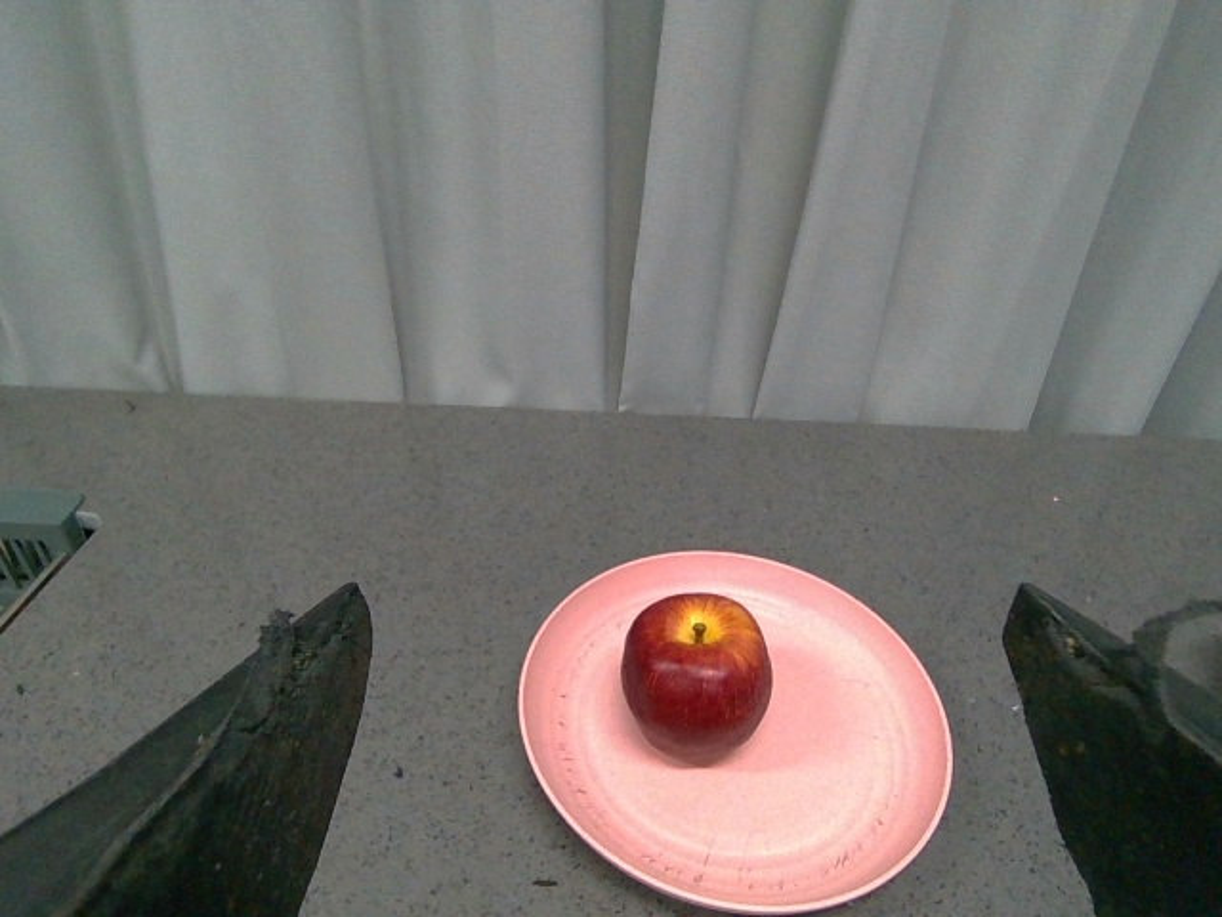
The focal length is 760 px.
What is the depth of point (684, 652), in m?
0.371
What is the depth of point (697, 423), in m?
0.714
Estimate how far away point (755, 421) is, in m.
0.723
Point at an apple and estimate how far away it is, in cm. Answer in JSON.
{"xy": [697, 667], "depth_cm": 36.5}
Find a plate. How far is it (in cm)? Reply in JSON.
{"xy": [799, 822], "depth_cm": 37.4}
